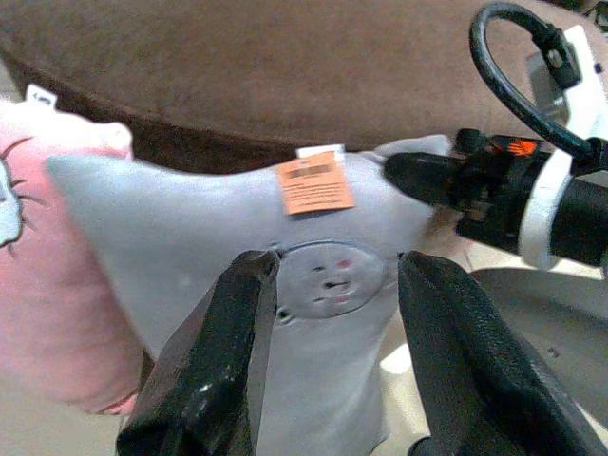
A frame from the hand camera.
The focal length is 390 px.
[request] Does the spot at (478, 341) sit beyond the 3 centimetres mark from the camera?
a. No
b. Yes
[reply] b
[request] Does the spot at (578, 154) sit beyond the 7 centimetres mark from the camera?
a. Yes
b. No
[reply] a
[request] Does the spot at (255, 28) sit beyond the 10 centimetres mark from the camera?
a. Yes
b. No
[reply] a
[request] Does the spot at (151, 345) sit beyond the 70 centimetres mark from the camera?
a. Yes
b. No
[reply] b
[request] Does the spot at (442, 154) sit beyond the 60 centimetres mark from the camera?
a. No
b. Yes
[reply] a
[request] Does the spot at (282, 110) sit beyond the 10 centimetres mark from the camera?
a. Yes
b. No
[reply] a
